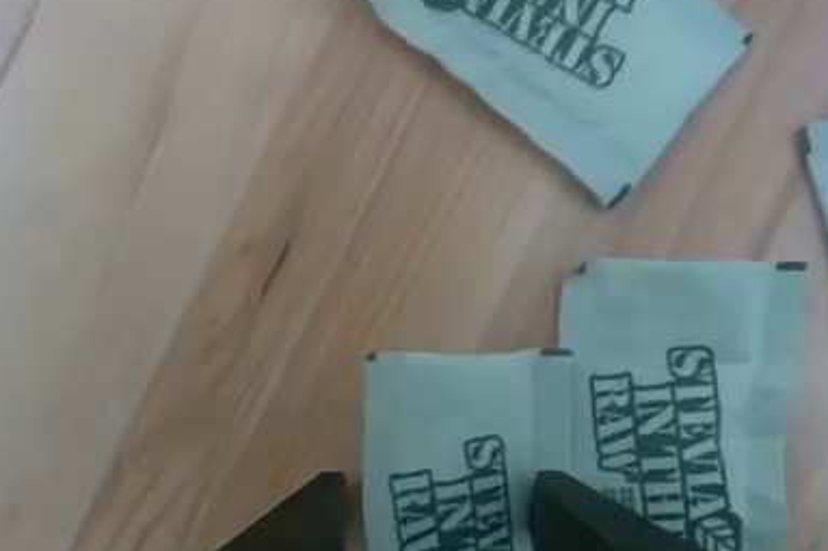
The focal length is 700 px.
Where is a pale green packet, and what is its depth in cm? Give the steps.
Location: (682, 331)
Endpoints: (576, 413), (788, 425)
Size in pixels = sqrt((788 - 576)^2 + (425 - 413)^2) = 212 px
True size: about 3.3 cm
Distance = focal length * true size / size in pixels = 700 * 3.3 / 212 = 10.9 cm
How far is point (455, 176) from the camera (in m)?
0.109
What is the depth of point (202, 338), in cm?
11.2
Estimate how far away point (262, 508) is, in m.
0.113
